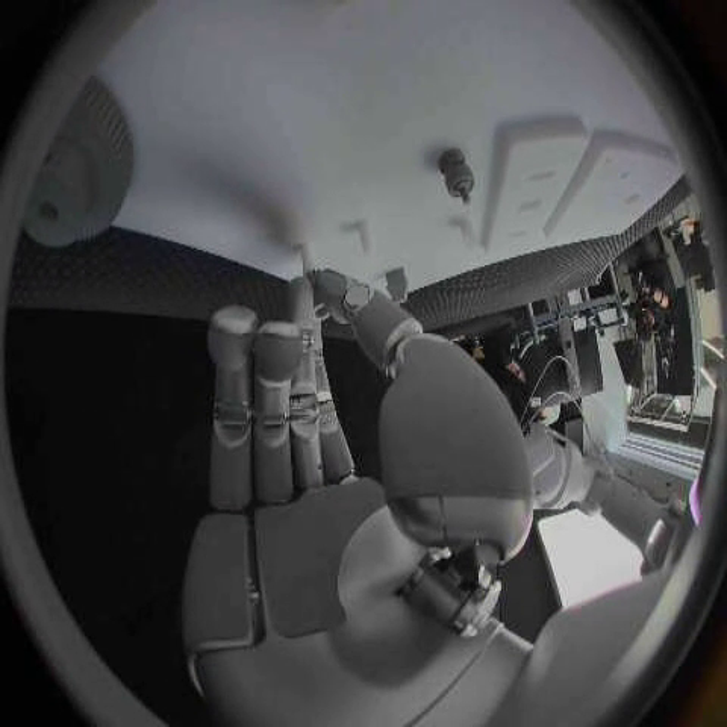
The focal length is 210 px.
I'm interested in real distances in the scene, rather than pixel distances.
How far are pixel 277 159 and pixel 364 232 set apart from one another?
64 mm

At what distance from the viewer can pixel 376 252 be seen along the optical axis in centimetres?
14.8

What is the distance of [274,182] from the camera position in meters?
0.073

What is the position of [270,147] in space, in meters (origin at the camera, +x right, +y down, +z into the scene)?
(-0.033, -0.065, 0.057)

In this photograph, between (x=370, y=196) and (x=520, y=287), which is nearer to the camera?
(x=370, y=196)

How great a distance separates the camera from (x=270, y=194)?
78 mm

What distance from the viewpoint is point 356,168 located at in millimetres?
76

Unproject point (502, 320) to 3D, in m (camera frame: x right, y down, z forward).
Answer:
(0.915, -0.212, 1.093)

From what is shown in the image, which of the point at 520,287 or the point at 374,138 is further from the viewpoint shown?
the point at 520,287

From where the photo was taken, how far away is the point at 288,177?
7.3 centimetres

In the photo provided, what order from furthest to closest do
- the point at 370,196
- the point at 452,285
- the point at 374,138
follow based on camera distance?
the point at 452,285 → the point at 370,196 → the point at 374,138

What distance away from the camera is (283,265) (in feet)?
0.449

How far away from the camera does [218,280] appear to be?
5.15 inches

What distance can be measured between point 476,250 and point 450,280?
0.074 m

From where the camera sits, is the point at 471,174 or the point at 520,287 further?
the point at 520,287

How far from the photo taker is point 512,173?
0.070 metres

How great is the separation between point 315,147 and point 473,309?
1.559 feet

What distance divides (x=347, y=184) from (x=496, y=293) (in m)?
0.358

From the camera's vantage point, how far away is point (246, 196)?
0.074 meters

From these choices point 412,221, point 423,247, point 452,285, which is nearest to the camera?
point 412,221

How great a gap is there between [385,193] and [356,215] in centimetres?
2.1

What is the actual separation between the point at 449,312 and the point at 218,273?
429 millimetres

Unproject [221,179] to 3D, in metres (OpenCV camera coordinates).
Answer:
(-0.056, -0.061, 0.061)
